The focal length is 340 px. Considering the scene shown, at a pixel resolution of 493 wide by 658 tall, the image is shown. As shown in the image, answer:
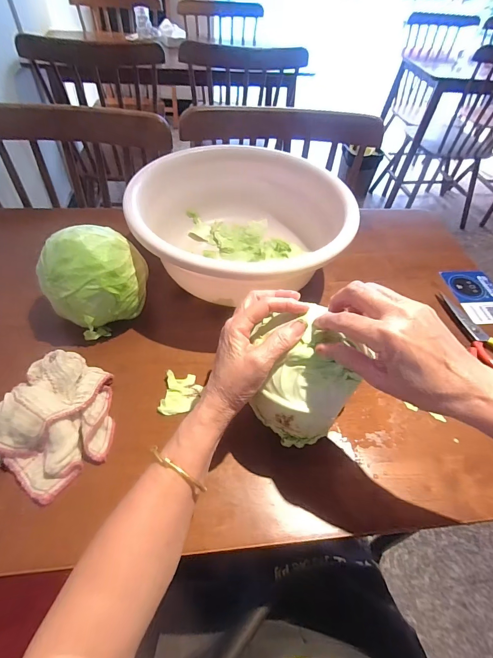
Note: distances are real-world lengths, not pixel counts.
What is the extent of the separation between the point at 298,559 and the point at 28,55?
149.0cm

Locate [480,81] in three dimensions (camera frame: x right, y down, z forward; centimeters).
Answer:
(111.7, -117.9, 159.3)

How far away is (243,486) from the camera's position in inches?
14.29

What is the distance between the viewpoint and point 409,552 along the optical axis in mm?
987

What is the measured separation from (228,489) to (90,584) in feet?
0.471

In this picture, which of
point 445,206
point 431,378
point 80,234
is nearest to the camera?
point 431,378

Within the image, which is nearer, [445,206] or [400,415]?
[400,415]

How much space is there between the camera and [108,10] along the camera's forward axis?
66.97 inches

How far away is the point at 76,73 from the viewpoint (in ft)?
3.483

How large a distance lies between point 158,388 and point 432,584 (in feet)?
3.344

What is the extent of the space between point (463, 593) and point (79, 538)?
1094mm

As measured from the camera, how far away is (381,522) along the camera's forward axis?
35.7 cm

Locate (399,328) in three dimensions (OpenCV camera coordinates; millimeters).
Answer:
(114, -1, 253)

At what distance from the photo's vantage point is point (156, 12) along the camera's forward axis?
1693mm

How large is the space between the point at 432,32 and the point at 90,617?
2860mm

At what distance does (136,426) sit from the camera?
392 mm

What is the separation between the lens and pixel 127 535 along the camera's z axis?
10.91 inches

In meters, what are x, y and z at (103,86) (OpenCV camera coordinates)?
(-0.466, -0.788, 1.084)

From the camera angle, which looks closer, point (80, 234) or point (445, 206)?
point (80, 234)

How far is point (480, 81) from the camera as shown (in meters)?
1.596

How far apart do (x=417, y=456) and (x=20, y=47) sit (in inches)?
57.79

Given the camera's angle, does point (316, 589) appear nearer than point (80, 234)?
No

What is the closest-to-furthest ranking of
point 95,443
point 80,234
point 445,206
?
point 95,443, point 80,234, point 445,206
